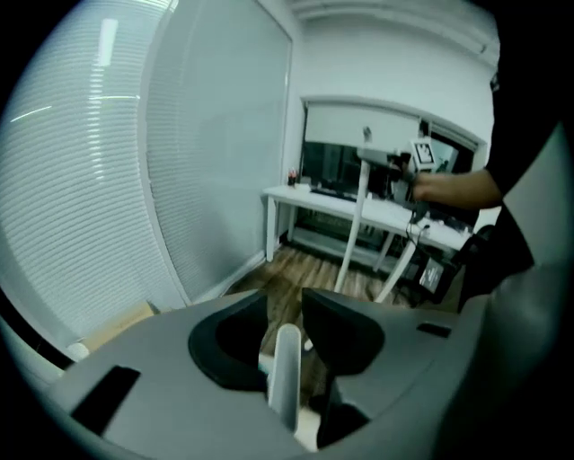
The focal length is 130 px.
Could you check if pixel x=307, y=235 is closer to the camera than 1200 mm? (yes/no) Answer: no
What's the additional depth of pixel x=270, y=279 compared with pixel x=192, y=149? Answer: 688 mm
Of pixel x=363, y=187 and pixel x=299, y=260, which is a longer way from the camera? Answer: pixel x=299, y=260
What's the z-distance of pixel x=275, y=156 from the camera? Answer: 1152 mm
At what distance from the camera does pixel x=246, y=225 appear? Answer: 1108 mm
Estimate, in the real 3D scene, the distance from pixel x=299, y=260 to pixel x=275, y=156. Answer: 1112 mm
